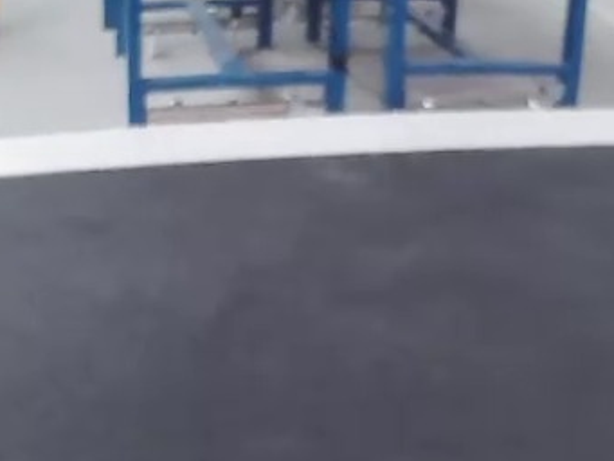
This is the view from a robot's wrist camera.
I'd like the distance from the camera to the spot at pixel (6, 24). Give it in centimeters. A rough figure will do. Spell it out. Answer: Four hundred ninety-six centimetres
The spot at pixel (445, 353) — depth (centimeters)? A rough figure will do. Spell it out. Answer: Sixty-seven centimetres
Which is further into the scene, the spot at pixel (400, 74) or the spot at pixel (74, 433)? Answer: The spot at pixel (400, 74)
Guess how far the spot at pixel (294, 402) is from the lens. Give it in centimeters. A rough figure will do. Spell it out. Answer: Sixty-one centimetres
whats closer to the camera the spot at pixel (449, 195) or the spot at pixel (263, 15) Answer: The spot at pixel (449, 195)
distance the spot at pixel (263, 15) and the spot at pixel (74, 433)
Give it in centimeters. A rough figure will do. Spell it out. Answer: Three hundred eighty-four centimetres
